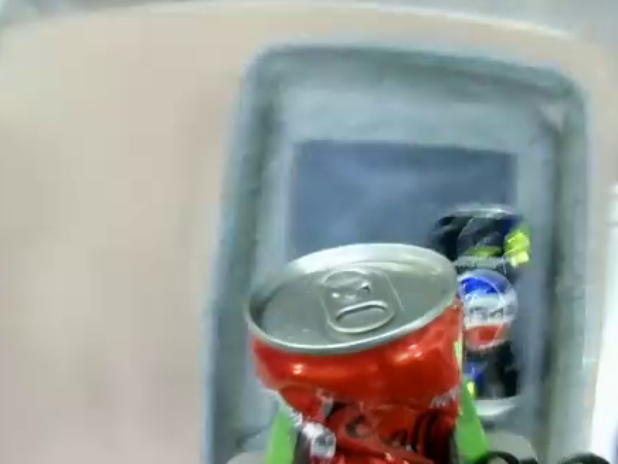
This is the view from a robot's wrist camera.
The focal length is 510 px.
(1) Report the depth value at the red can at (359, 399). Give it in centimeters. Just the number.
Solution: 12
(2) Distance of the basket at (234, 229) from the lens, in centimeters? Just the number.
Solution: 31
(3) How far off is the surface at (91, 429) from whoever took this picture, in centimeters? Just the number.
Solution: 38
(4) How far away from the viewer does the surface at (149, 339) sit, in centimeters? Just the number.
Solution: 38
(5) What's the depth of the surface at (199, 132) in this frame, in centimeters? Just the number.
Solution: 41
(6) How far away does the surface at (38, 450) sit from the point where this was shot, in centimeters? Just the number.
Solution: 38
